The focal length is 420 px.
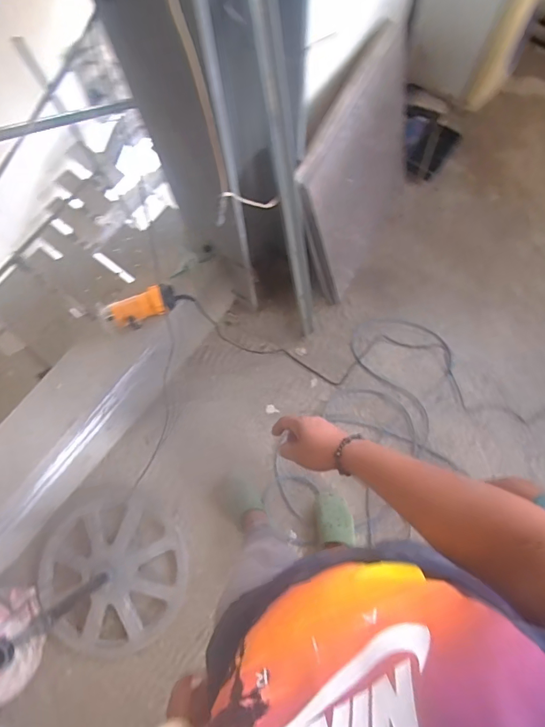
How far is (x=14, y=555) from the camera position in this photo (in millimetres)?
1364

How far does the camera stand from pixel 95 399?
121.9 cm

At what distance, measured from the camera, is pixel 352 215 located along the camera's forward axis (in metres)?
1.360

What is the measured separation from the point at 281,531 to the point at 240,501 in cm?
17.1

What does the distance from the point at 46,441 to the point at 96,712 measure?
89.0cm

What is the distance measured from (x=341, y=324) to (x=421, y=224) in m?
0.570

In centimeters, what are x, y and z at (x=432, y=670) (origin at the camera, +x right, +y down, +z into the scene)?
(9.6, 18.5, 25.0)

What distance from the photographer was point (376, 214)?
5.013ft

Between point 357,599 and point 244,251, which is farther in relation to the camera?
point 244,251

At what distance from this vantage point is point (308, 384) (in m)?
1.535

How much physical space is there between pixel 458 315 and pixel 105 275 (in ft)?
5.435

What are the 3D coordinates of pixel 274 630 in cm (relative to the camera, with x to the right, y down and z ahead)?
(0.2, 24.3, 37.7)

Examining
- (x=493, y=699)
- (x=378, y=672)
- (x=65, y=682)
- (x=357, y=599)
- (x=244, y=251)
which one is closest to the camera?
(x=493, y=699)

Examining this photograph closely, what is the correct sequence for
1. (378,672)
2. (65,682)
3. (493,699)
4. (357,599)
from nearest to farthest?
1. (493,699)
2. (378,672)
3. (357,599)
4. (65,682)

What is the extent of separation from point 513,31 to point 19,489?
1861mm

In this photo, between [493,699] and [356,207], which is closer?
[493,699]

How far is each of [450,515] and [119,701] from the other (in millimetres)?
1439

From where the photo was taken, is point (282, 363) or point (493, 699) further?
point (282, 363)

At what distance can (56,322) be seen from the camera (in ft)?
6.624

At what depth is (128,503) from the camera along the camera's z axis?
144.8 centimetres

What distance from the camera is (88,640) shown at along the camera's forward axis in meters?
1.338

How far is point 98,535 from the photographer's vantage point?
1403 mm

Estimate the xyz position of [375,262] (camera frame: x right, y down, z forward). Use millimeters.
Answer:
(397, -393, 1609)
